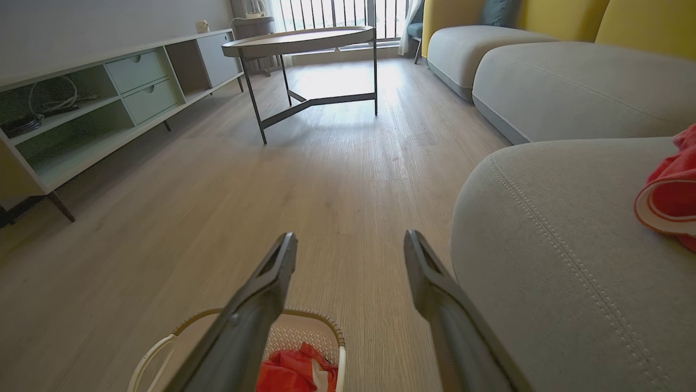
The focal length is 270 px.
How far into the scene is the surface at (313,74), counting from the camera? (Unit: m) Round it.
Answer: 2.74 m
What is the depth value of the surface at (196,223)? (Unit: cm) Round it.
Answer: 94 cm
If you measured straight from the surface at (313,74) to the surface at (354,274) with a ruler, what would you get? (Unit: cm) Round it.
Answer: 252 cm
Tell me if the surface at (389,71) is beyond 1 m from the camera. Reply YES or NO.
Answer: YES
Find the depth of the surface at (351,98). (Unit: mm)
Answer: 1577 mm
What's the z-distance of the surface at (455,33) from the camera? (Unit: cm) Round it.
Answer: 183 cm
